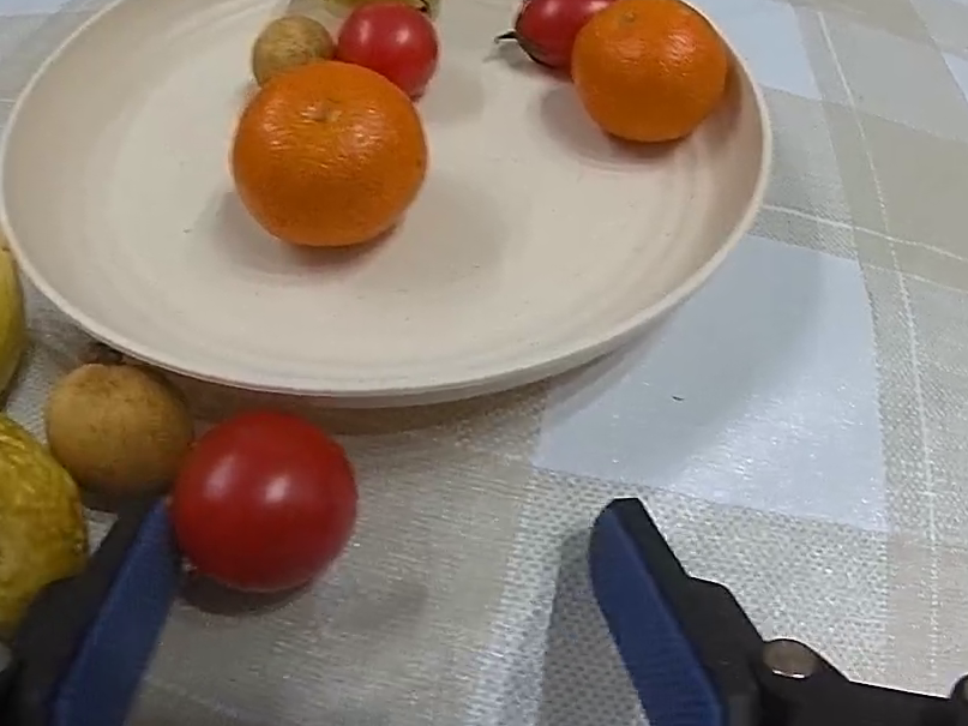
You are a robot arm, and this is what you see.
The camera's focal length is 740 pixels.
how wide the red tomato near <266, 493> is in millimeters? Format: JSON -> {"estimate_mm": 28}
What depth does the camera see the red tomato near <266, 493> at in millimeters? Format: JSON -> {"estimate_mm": 108}
